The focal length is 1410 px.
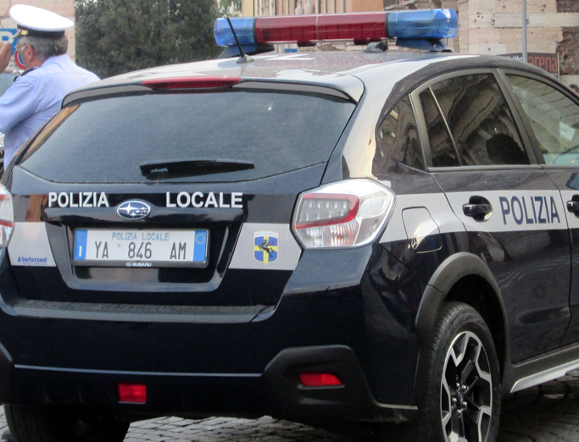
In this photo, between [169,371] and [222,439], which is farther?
[222,439]

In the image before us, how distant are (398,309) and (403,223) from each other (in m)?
0.30

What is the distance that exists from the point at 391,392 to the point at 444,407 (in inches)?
14.1

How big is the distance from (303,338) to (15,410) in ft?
4.63

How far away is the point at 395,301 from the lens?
455cm

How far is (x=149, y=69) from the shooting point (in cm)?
564

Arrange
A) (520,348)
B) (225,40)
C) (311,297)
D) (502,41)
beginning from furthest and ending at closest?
1. (502,41)
2. (225,40)
3. (520,348)
4. (311,297)

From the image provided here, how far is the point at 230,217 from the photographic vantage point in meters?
4.58

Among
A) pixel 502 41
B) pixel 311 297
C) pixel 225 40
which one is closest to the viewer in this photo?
pixel 311 297

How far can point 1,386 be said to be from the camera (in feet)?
16.1

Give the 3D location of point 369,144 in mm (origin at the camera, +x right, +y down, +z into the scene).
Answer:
(267, -257, 4731)

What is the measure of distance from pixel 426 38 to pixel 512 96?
0.62 m

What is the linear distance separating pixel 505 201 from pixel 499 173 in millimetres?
137

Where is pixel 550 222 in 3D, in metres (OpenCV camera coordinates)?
(1.05, 0.00, 5.65)

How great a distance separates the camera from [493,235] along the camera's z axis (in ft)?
17.1

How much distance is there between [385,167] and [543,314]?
3.98 feet

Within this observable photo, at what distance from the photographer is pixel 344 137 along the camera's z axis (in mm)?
4687

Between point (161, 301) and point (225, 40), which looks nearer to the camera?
point (161, 301)

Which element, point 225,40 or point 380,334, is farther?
point 225,40

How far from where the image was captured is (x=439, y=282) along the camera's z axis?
4.74m

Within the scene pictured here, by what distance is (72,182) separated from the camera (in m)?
4.90

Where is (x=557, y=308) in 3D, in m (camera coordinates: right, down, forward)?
(1.09, 0.36, 5.69)

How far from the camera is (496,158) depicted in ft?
18.0
